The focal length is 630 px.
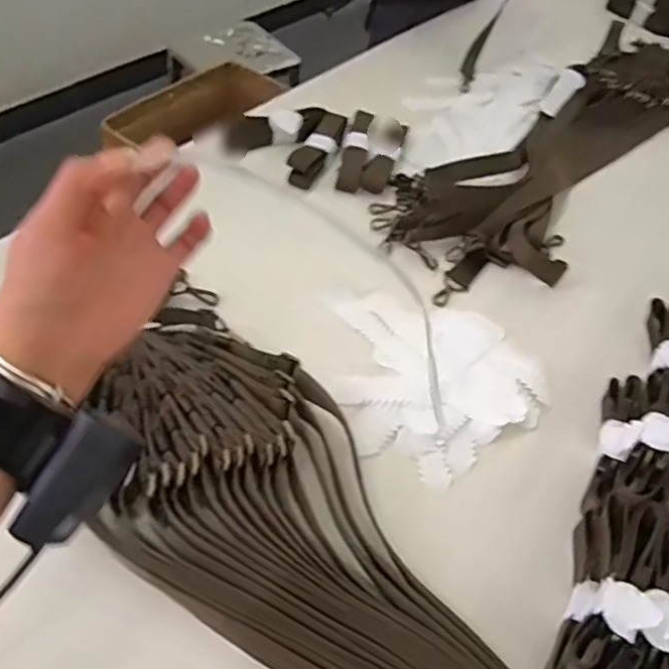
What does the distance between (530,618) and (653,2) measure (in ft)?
5.297

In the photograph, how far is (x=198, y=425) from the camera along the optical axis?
0.650 metres

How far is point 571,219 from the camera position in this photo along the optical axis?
3.338 ft

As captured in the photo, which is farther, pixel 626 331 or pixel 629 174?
pixel 629 174

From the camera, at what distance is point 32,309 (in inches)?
11.94

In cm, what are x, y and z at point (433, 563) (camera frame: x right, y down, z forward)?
(9.7, 22.4, 61.1)

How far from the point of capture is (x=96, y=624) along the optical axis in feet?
1.736

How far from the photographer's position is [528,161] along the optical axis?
42.16 inches

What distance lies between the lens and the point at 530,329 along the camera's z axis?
0.846 metres

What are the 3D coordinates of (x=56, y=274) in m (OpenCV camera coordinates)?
(-0.134, -0.029, 0.302)

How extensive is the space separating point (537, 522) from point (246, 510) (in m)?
0.306

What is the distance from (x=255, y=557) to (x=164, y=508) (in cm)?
9.8

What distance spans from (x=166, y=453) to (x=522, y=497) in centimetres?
38.0

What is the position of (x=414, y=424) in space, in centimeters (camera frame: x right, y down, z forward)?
(9.2, 10.4, 72.0)

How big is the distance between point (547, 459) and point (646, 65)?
1041 mm

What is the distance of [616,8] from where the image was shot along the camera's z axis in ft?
5.313

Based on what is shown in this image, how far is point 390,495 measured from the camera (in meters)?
0.654

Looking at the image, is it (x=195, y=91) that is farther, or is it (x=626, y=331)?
(x=195, y=91)

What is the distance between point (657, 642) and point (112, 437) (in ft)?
1.540

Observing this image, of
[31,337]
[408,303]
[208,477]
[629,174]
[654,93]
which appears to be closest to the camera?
[31,337]

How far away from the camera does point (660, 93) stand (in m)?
1.318

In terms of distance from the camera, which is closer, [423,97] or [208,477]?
[208,477]

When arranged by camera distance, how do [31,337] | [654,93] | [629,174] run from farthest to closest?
1. [654,93]
2. [629,174]
3. [31,337]
